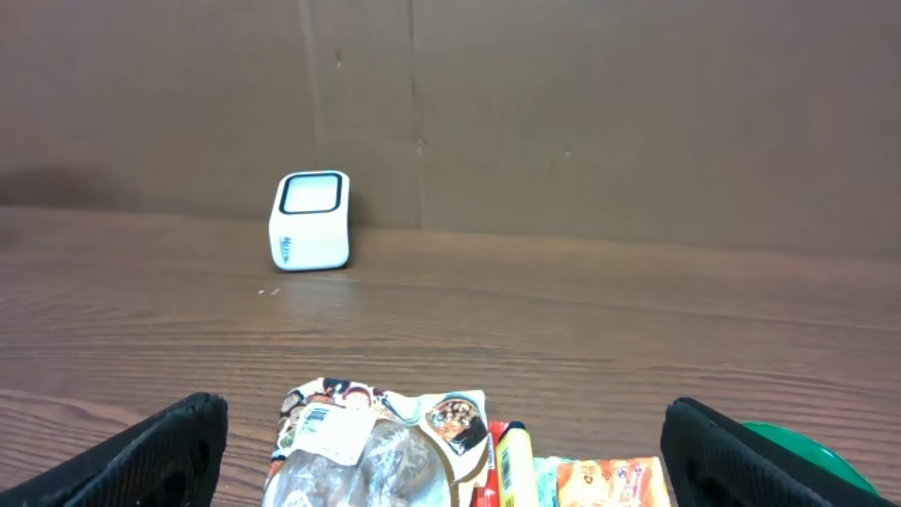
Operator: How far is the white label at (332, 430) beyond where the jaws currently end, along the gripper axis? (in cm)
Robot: 13.9
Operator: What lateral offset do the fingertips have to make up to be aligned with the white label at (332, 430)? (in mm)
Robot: 71 to the left
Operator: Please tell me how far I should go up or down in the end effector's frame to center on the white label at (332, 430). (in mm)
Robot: 147 down
